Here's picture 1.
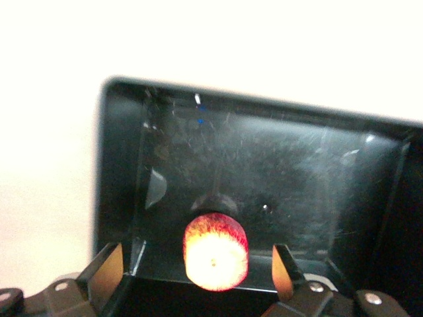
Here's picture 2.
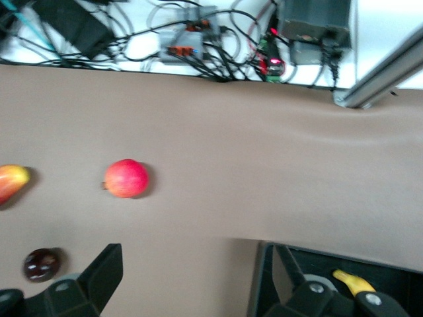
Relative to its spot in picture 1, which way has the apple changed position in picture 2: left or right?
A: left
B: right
A

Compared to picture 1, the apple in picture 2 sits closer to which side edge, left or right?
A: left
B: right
A

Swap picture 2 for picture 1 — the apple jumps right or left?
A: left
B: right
B

